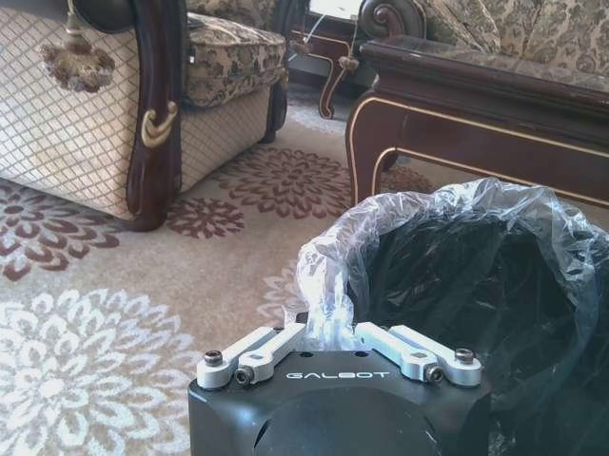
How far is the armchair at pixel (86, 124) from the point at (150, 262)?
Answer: 31.9 centimetres
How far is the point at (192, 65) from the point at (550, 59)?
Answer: 198.4 centimetres
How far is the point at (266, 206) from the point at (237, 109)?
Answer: 32.9 centimetres
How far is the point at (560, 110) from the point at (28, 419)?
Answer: 99.7 centimetres
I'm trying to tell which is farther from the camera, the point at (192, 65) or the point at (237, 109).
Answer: the point at (237, 109)
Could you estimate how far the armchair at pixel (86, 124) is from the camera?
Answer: 77.4 centimetres
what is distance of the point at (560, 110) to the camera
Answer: 68.0 centimetres
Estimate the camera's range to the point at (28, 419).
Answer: 51.9 centimetres
